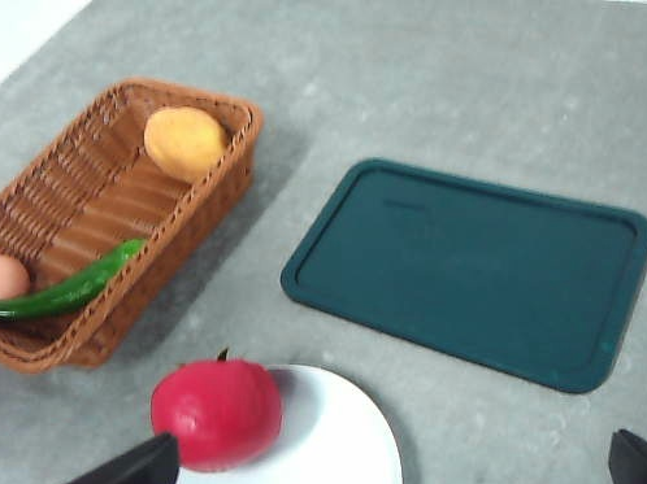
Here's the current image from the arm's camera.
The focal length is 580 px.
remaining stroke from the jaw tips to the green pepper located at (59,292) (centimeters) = 34
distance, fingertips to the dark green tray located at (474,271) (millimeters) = 344
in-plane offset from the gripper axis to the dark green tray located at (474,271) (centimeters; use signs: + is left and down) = -6, +7
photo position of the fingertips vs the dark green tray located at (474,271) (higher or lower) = lower
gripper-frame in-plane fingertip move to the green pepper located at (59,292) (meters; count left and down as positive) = +0.27, +0.09
